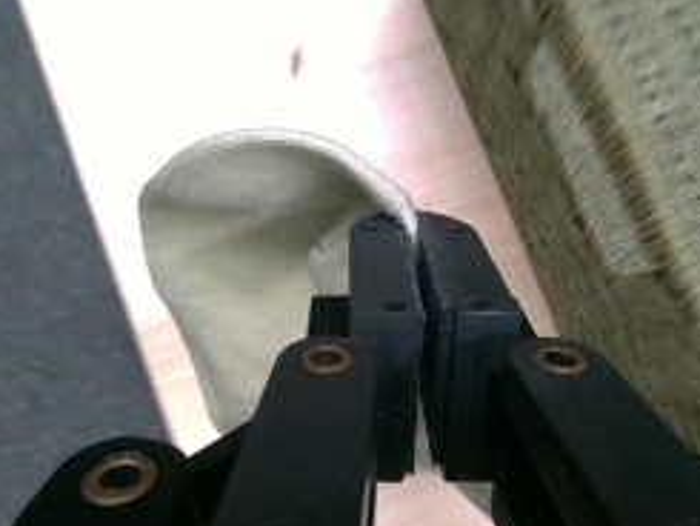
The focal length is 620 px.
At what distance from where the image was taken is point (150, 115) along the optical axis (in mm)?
290

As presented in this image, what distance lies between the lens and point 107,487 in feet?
0.202

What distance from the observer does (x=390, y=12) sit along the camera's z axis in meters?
0.293

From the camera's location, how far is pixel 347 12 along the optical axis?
0.962ft

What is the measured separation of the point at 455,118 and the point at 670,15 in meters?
0.112

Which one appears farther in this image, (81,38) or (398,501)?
(81,38)

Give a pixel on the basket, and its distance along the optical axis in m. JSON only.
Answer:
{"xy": [632, 192], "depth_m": 0.170}

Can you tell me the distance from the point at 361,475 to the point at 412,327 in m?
0.031

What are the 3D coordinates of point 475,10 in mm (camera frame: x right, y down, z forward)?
(48, -95, 233)

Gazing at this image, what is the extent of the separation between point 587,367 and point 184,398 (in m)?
0.229

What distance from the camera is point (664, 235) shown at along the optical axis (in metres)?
0.162

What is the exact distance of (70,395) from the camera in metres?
0.892

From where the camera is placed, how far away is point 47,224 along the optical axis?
919 mm

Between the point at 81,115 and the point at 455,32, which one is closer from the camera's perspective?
the point at 455,32

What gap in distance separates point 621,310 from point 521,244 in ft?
0.259

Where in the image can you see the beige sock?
(247, 252)

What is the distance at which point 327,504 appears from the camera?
0.055 meters

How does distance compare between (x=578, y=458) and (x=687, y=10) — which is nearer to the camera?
(x=578, y=458)

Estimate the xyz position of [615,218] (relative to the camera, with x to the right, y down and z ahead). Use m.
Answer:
(0.080, -0.013, 0.185)
